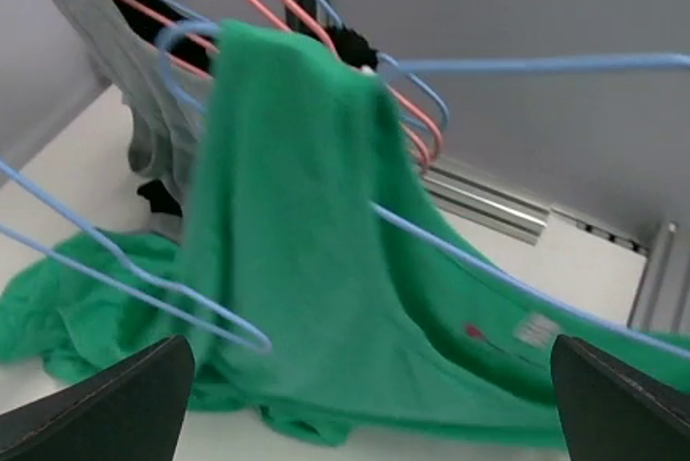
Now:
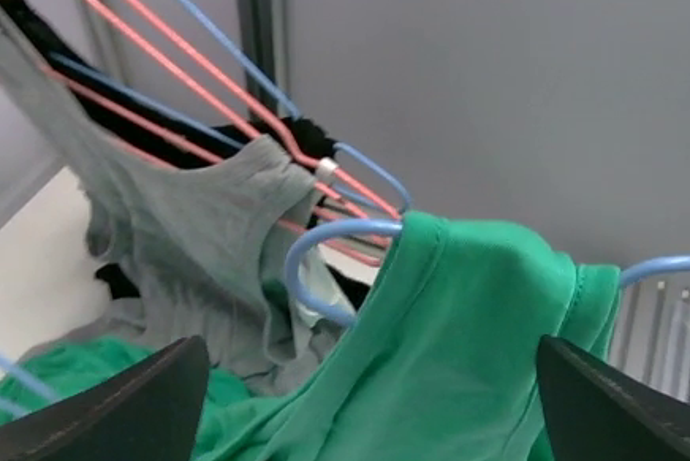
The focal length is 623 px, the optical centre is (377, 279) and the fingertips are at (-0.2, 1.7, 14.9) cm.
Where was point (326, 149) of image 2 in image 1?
[368, 58]
